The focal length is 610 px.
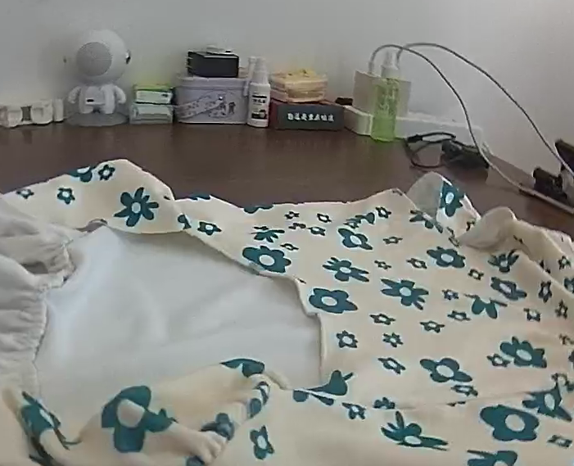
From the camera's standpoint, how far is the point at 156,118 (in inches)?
31.65

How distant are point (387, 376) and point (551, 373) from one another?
0.353 ft

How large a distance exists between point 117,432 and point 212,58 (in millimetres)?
704

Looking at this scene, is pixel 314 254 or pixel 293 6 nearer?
pixel 314 254

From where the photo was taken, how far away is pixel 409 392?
0.914 feet

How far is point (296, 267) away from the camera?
1.293 ft

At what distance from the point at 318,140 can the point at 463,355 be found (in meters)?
0.51

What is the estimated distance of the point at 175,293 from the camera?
1.142 ft

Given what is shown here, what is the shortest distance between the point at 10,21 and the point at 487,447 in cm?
79.1

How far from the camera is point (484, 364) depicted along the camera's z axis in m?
0.32

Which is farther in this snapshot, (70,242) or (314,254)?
(314,254)

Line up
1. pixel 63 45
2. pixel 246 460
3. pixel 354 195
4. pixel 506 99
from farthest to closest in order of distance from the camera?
pixel 506 99
pixel 63 45
pixel 354 195
pixel 246 460

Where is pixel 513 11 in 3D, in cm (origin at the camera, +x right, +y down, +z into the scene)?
(41.9, -41.3, 99.8)

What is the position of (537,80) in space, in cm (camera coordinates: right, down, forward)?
(48.0, -30.5, 106.6)

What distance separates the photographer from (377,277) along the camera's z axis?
404 mm

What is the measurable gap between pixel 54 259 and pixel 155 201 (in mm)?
92

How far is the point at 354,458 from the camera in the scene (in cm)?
21.8

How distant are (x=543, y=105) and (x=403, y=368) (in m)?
0.96

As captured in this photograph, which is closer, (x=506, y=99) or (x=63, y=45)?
(x=63, y=45)

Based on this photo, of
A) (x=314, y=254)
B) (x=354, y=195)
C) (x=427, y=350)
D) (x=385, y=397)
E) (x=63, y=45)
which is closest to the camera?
(x=385, y=397)

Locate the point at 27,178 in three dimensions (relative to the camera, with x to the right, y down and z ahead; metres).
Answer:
(-0.247, -0.061, 0.553)

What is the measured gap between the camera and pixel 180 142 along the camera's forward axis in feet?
2.33

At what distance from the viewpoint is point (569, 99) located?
1103 millimetres
